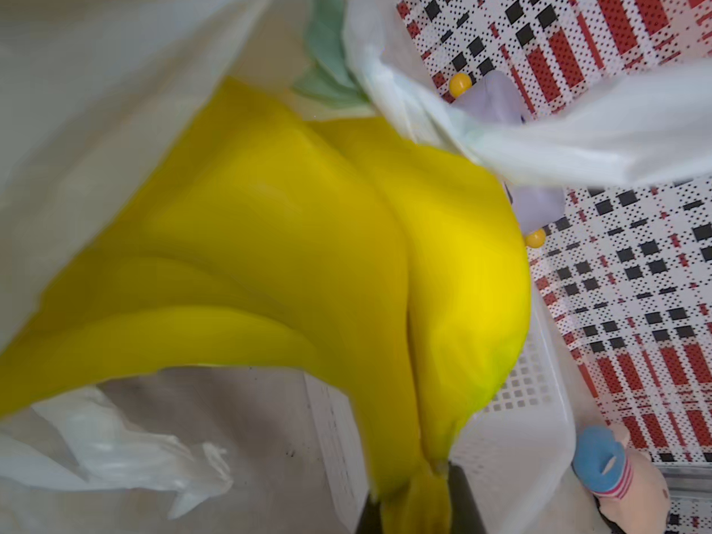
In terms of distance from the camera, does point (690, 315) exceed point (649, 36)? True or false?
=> True
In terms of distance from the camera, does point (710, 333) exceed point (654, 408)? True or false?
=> False
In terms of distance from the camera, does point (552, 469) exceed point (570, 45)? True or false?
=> False
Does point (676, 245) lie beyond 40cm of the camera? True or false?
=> True
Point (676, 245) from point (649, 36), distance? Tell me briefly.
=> In the real scene, point (676, 245) and point (649, 36) are separated by 26.1cm, point to point.
